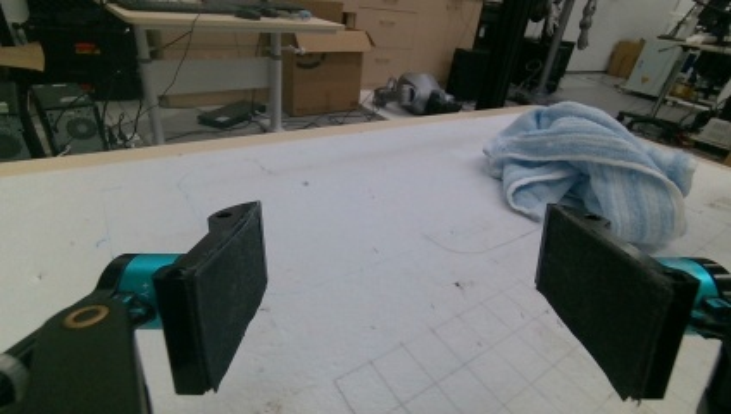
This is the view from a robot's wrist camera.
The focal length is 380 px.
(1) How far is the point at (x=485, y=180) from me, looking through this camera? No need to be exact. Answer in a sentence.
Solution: It's roughly 37 cm from the lens.
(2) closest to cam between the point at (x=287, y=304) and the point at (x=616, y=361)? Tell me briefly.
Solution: The point at (x=616, y=361), it seems.
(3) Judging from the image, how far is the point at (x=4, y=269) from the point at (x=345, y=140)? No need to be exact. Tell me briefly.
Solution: 30 cm
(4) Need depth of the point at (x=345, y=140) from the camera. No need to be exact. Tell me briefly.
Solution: Roughly 42 cm from the viewpoint.
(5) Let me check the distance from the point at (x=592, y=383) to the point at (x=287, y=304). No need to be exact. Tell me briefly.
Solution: Close to 16 cm.
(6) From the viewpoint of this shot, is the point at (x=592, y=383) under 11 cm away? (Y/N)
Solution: N
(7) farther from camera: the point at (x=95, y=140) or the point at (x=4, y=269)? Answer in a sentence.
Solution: It's the point at (x=95, y=140).
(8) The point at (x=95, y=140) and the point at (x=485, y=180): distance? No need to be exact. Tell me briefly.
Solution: Best guess: 149 cm.
